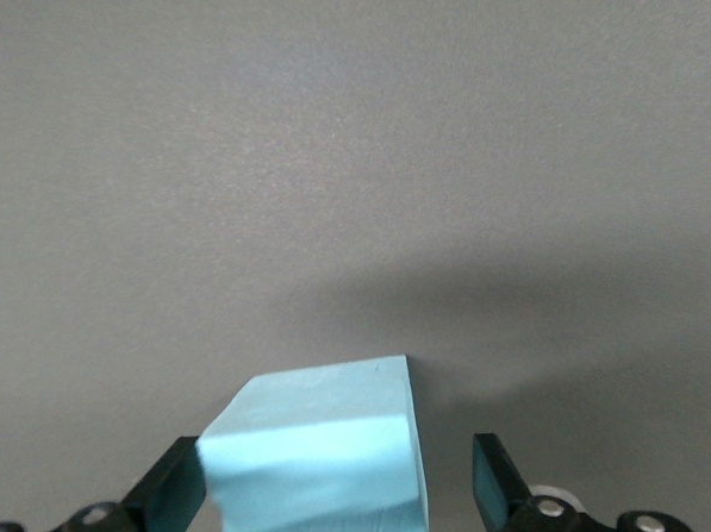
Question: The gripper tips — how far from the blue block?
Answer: roughly 0.051 m

